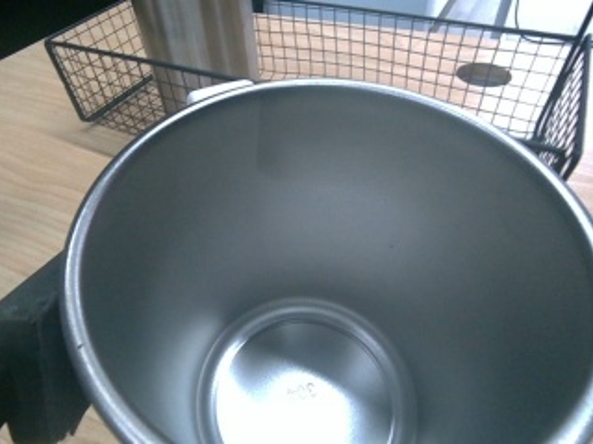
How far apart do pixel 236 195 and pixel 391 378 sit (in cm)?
6.5

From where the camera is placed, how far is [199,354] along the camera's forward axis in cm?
10.6

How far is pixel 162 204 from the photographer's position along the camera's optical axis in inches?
3.45

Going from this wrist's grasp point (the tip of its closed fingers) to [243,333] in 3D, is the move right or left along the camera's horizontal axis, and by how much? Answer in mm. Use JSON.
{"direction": "left", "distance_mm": 19}

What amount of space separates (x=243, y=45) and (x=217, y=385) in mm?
267

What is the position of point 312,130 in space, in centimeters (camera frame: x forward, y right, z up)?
(9.7, 0.4, 2.2)

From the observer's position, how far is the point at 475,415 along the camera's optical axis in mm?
85

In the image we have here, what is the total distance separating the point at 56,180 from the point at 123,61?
21.4cm

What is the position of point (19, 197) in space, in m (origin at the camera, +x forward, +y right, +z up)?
(0.306, -0.219, 0.020)

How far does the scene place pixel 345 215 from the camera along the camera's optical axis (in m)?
0.11

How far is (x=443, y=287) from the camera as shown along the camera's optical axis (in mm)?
99

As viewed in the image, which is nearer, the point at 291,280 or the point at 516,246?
the point at 516,246

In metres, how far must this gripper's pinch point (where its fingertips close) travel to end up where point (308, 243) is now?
0.004

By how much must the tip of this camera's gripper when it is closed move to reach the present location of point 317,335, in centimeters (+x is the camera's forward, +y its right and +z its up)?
(1.0, 0.3, -2.8)

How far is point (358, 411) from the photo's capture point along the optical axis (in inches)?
4.14

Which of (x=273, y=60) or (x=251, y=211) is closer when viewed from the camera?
(x=251, y=211)

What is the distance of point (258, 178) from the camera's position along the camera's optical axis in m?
0.10

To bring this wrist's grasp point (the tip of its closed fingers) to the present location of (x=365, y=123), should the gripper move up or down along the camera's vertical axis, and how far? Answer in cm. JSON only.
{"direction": "up", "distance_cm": 3.0}

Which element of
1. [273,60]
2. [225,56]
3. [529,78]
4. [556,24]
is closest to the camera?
[225,56]

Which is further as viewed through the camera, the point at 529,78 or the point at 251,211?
the point at 529,78

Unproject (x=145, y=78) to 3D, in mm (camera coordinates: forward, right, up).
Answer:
(422, -162, 154)

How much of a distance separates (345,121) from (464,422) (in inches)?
2.81

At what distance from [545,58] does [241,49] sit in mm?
313

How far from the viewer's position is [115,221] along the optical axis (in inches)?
2.99

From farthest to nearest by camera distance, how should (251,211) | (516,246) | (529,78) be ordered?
(529,78)
(251,211)
(516,246)

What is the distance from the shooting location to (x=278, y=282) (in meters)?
0.12
